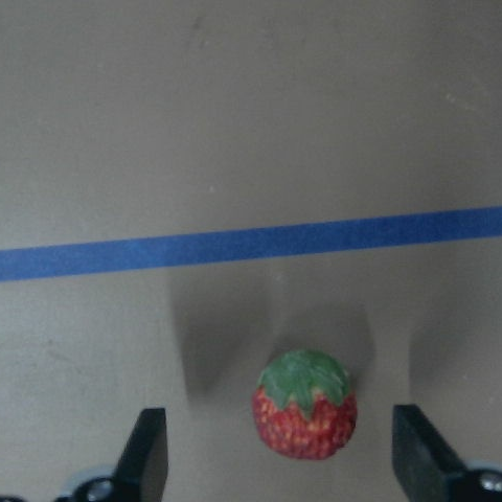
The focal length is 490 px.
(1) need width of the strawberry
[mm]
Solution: 31 millimetres
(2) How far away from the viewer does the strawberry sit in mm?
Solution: 137 millimetres
